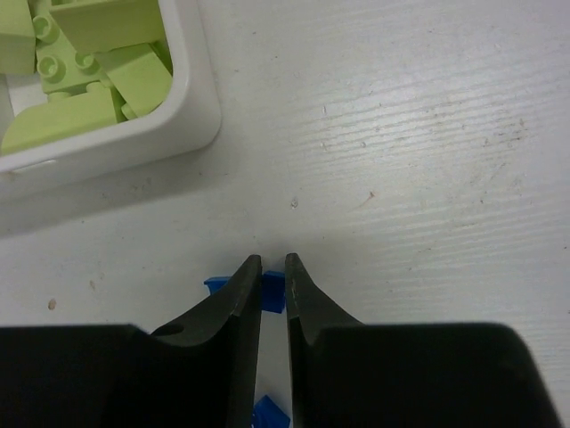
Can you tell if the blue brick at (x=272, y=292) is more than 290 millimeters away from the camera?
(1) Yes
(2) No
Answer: 2
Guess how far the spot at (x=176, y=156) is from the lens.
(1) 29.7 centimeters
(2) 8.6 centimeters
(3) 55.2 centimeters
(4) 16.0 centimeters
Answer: 4
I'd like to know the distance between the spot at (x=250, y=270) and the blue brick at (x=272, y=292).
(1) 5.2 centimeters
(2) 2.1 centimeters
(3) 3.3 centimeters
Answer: 3
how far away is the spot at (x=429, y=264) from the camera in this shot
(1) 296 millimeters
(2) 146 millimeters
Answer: 2
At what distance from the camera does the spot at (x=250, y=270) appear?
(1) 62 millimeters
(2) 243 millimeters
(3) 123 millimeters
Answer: 3
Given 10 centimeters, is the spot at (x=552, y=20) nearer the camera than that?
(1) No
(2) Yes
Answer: 1
